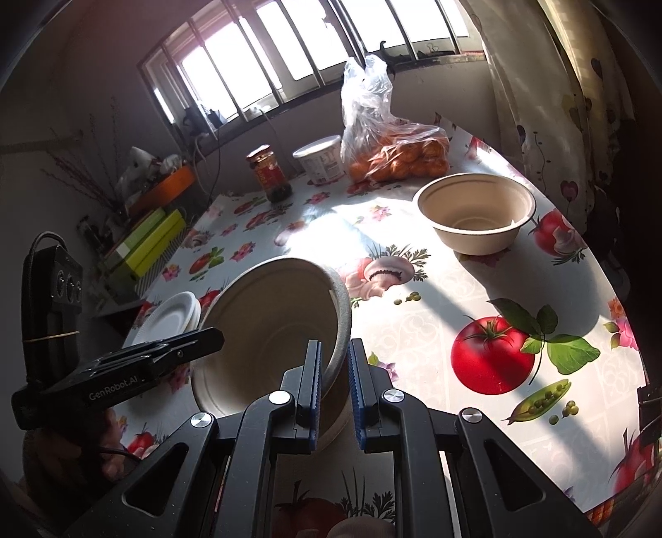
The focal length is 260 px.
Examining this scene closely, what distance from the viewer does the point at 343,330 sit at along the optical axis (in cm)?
13.1

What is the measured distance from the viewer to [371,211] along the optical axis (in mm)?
379

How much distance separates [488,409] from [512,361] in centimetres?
4.2

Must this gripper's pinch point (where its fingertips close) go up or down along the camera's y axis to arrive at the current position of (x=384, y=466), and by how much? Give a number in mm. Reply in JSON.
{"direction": "down", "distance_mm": 87}

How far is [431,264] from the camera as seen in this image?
0.824 ft

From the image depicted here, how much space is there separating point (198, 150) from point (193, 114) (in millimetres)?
157

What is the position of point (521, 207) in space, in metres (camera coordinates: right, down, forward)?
(0.197, -0.076, 0.200)

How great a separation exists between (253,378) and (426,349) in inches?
5.50

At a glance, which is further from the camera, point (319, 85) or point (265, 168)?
point (319, 85)

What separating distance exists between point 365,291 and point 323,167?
1.227 ft

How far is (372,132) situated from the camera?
41.5 centimetres

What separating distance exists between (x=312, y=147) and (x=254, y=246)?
0.263 metres

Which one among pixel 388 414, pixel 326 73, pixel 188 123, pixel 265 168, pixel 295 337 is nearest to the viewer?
pixel 388 414

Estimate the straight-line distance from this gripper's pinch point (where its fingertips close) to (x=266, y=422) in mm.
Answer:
66

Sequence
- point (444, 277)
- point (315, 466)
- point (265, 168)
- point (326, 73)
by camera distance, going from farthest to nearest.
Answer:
point (326, 73) → point (265, 168) → point (444, 277) → point (315, 466)

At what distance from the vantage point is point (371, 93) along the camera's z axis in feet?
0.981

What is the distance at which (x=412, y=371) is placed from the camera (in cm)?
18.0

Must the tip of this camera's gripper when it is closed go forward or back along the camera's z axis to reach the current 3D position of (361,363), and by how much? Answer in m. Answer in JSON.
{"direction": "back", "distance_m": 0.030}

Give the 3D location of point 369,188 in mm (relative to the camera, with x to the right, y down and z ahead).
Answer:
(72, -172, 446)

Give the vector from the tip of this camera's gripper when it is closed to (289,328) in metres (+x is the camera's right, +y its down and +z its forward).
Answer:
(-0.035, 0.002, 0.076)

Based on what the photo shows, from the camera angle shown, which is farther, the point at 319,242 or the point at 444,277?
the point at 319,242

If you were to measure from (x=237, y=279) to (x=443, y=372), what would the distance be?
17.9 cm

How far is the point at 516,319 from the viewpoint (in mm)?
167

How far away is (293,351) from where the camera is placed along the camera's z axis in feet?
0.638

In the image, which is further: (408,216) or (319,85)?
(319,85)

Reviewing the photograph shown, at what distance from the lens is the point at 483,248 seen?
20.0cm

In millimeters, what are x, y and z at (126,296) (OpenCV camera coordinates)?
(-647, 48, 616)
